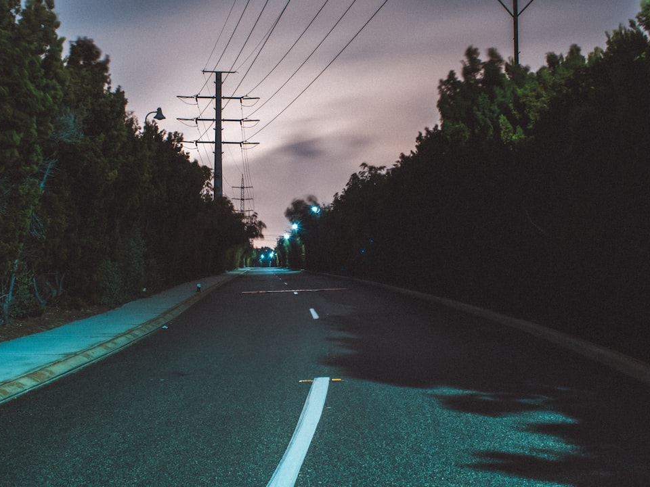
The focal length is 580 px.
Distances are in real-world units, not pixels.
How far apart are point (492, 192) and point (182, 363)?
8.77 metres

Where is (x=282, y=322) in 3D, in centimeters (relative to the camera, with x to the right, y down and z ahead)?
(-98, 184, 1335)

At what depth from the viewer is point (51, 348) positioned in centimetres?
921

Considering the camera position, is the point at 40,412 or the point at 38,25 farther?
the point at 38,25

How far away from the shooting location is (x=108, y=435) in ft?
16.6

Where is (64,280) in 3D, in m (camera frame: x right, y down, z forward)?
(-6.68, 0.95, 14.83)

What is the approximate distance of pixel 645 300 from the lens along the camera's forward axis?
810 cm

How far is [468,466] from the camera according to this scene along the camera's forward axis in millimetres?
4245

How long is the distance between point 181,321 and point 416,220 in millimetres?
9852

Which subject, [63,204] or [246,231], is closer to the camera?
[63,204]

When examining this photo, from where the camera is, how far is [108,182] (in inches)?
566

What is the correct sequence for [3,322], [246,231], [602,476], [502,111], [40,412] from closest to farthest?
[602,476] → [40,412] → [3,322] → [502,111] → [246,231]

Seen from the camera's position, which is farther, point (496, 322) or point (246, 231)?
point (246, 231)

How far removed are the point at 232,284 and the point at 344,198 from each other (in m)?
11.4

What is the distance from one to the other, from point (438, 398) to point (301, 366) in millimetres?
2435

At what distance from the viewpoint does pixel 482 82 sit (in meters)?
15.8

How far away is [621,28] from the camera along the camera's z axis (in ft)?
29.3

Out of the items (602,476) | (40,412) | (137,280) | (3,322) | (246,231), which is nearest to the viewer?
(602,476)

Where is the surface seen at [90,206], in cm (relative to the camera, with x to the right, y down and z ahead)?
(-598, -94, 1472)

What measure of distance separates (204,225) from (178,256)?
7.10 m

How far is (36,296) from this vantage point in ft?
43.9

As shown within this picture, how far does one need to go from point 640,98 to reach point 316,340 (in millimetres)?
6429

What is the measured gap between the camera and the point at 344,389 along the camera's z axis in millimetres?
6636
